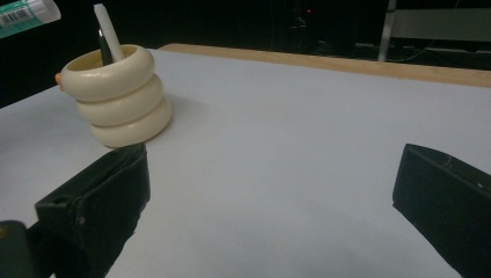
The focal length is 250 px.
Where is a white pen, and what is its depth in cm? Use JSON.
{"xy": [112, 46], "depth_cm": 30.4}
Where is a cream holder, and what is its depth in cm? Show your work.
Location: (116, 89)
Endpoints: (77, 110), (160, 81)
Size in the image = √((160 − 77)² + (110 − 81)²) = 88 px
Physical size ≈ 9.6 cm
Depth = focal length × physical size ÷ size in the image = 250 × 9.6 ÷ 88 = 27.3 cm
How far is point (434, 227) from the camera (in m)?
0.07
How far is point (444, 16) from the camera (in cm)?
127.7
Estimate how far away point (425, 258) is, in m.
0.16
